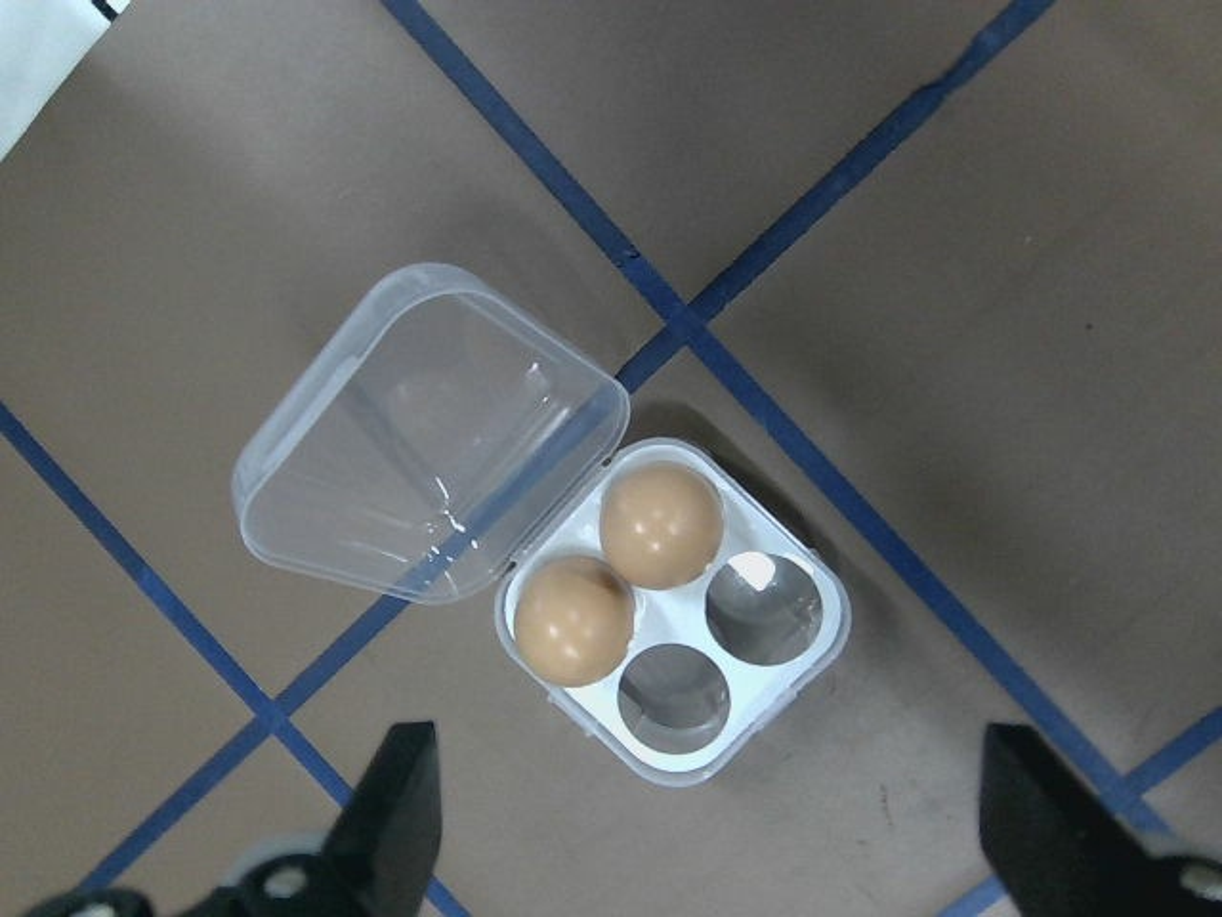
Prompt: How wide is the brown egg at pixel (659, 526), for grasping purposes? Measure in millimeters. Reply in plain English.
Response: A grasp on the brown egg at pixel (659, 526) requires a jaw opening of about 41mm.

